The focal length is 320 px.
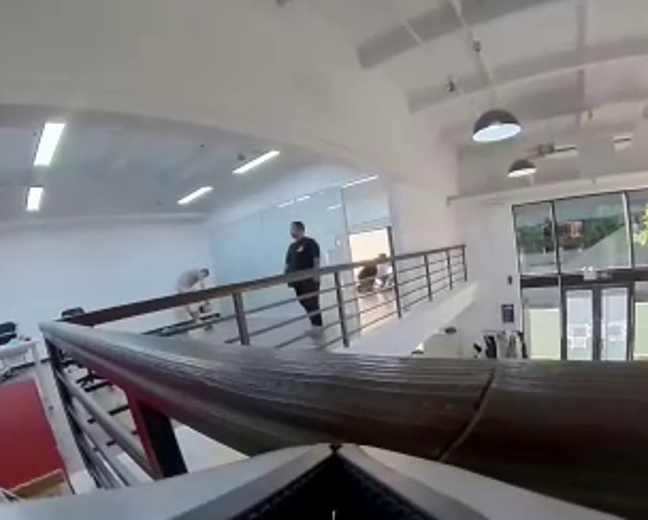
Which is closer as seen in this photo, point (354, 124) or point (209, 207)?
point (354, 124)

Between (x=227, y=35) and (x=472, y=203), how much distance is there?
578.2 cm

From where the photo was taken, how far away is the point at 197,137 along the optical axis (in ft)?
7.266

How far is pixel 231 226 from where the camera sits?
6.880 metres

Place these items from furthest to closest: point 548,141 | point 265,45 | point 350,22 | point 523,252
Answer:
point 523,252 > point 548,141 > point 350,22 > point 265,45

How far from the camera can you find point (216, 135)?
2.262m

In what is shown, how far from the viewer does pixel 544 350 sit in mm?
5819

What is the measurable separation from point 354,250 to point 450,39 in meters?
3.470

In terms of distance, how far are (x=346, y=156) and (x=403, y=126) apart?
69.55 inches

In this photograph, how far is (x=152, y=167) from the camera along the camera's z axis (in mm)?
5844

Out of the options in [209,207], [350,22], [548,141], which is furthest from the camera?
[209,207]

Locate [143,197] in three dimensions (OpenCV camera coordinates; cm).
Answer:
(-358.8, -130.5, 603.9)

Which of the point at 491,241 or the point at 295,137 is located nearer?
the point at 295,137

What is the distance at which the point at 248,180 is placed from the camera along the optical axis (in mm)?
6625

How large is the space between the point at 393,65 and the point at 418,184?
1824 millimetres

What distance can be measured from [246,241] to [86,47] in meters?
5.283

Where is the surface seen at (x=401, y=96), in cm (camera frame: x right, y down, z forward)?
(113.5, -247.6, 456.0)

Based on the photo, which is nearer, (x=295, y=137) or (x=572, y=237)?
(x=295, y=137)

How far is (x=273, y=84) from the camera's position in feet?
8.671

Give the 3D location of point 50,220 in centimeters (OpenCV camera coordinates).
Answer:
(-503.1, -84.0, 500.9)

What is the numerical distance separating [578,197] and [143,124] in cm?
711.3

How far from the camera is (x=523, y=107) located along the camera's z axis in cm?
460.7

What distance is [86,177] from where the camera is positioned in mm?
5220
